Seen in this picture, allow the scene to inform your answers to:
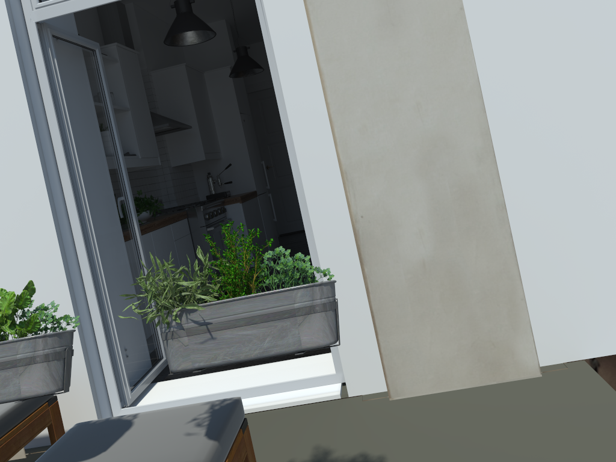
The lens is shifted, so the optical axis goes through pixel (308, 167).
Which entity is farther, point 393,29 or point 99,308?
point 99,308

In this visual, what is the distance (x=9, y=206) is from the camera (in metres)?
2.55

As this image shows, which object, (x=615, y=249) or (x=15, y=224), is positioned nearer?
(x=615, y=249)

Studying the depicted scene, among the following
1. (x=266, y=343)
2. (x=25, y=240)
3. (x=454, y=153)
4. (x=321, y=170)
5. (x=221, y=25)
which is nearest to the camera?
(x=266, y=343)

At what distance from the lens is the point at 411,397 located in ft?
7.44

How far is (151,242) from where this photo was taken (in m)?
3.95

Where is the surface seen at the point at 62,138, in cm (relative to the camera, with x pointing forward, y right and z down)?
(270, -125, -15)

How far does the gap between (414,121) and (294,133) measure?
534 millimetres

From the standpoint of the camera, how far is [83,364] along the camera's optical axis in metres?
2.54

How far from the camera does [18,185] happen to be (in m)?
2.54

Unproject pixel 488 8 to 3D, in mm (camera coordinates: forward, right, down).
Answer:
(2263, 770, -682)

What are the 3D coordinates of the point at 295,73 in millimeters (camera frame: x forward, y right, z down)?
(2368, -58, -424)

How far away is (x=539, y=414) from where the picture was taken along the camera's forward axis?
193cm

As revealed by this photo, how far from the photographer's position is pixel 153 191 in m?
5.40

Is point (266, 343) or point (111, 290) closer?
point (266, 343)

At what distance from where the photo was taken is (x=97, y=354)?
2646mm

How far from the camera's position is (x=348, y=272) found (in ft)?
7.79

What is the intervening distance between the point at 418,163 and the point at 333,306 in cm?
104

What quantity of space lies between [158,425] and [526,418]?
1291 millimetres

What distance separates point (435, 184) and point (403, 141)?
0.23 metres

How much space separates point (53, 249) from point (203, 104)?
3.60 meters

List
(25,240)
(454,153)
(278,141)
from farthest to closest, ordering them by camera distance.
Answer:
1. (278,141)
2. (25,240)
3. (454,153)

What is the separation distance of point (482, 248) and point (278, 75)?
1194 mm
